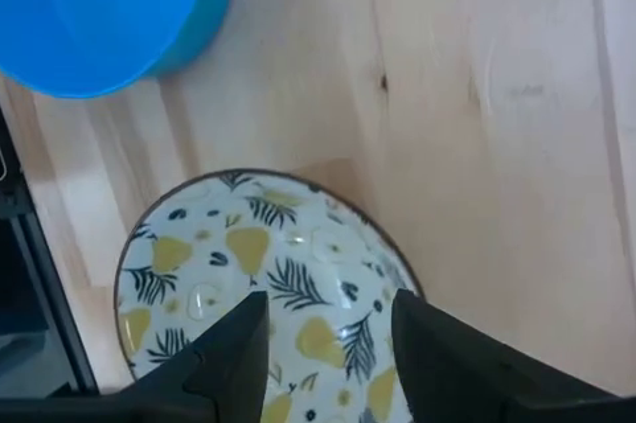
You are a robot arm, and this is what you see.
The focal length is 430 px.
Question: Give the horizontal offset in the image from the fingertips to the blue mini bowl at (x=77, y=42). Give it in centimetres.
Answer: left by 11

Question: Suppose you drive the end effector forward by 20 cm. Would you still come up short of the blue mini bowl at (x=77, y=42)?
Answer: No

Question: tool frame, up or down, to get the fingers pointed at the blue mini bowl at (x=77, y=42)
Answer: up

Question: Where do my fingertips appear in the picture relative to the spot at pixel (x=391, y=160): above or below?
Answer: Below

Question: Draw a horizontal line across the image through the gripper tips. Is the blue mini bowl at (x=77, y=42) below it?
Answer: No

